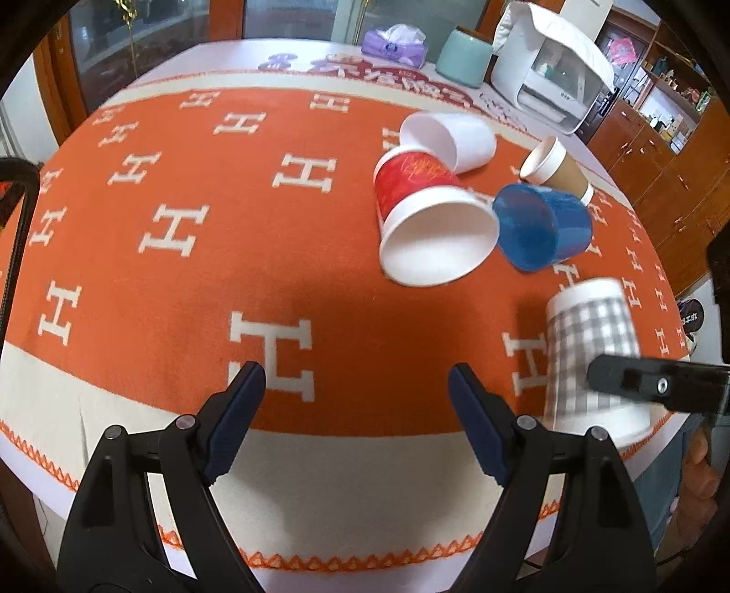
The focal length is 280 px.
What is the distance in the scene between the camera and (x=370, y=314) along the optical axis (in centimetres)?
16.6

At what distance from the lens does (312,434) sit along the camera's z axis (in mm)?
127

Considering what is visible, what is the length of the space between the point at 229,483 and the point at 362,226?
0.184 meters

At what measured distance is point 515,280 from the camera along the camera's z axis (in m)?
0.205

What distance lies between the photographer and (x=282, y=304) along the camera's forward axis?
0.159 metres

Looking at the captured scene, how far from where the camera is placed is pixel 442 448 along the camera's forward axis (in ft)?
0.440

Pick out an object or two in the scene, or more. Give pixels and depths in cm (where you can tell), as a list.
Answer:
- brown cup (556, 168): 24.3 cm
- teal jar (463, 62): 43.0 cm
- blue cup (539, 227): 18.1 cm
- red cup (424, 214): 13.6 cm
- tissue pack (394, 44)
- white cup (451, 136): 20.0 cm

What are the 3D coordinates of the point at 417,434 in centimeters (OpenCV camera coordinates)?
(3.2, 8.1, 13.6)

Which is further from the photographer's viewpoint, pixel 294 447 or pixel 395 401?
pixel 395 401

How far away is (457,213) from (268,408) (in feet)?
0.467

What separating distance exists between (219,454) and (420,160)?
0.180m

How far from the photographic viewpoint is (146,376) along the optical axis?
119mm

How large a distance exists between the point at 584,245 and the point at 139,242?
0.376m

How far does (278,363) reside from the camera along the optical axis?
0.142 metres

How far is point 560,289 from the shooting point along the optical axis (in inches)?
8.46

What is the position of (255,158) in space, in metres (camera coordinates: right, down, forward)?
(-0.090, -0.113, 0.216)

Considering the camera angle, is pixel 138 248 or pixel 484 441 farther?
pixel 138 248
